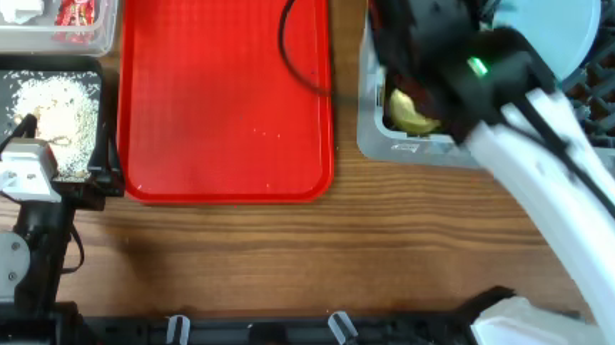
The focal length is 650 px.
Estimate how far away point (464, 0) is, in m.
0.604
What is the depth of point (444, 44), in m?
0.503
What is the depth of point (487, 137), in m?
0.450
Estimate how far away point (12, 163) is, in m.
0.726
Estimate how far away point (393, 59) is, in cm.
64.2
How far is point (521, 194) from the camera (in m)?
0.457
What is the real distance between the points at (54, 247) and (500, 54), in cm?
46.9
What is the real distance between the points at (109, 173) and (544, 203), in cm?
42.4
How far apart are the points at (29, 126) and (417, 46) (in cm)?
46.4
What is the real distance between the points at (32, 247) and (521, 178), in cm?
42.4
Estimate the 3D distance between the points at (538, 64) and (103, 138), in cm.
44.5
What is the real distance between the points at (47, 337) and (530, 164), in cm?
46.6
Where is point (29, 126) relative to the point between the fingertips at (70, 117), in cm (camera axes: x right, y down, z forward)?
-4.9, 1.0, 0.4
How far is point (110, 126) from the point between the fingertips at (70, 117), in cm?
5.3
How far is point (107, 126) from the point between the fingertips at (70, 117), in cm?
5.5
